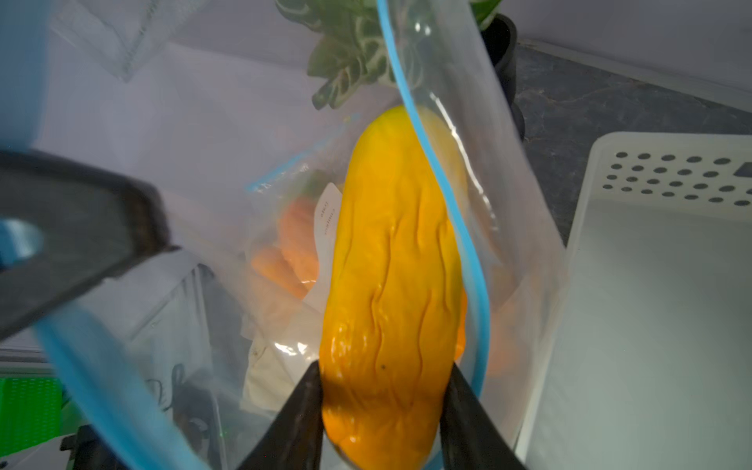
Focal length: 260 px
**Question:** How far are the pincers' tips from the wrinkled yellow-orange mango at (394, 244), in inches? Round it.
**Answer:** Around 2 in, I'd say.

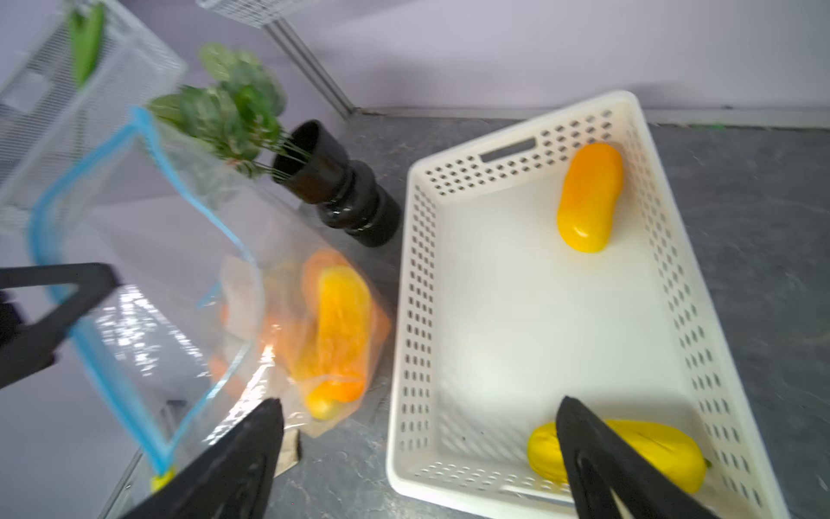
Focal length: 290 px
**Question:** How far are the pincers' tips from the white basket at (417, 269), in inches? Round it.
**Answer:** Around 10 in, I'd say.

